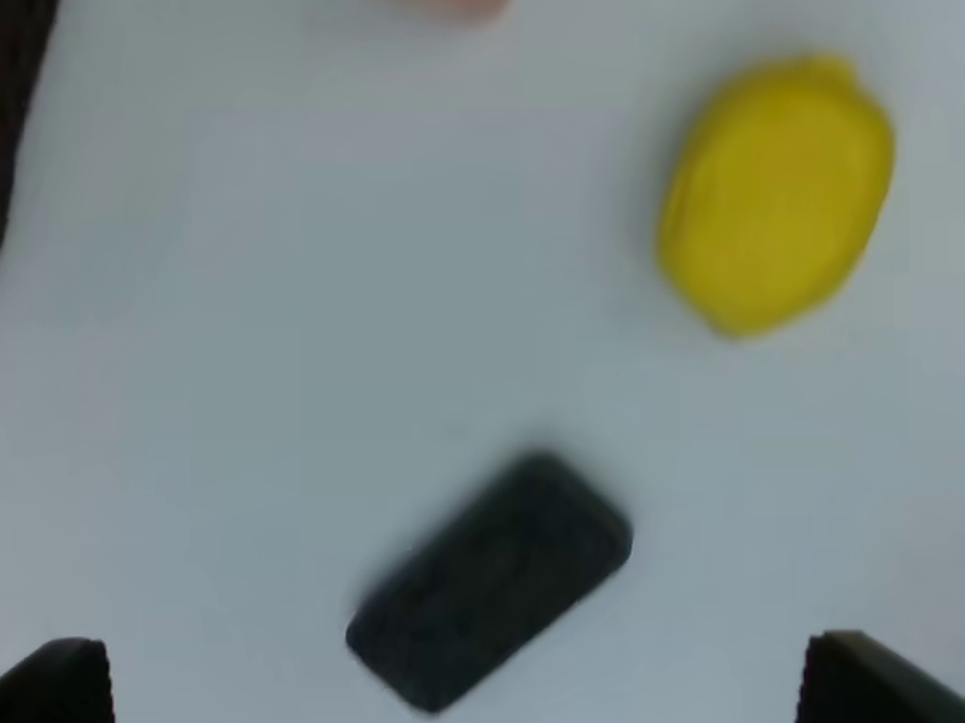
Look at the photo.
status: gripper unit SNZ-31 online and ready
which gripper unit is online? unit SNZ-31
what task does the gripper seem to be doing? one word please grasping
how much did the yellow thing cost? can't tell its price from a photo.
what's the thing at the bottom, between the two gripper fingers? a dark rectangular block
How far off are the gripper fingertips from the eraser near column 490, row 580 in centimeters? Roughly is fine. Return JSON. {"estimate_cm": 26}
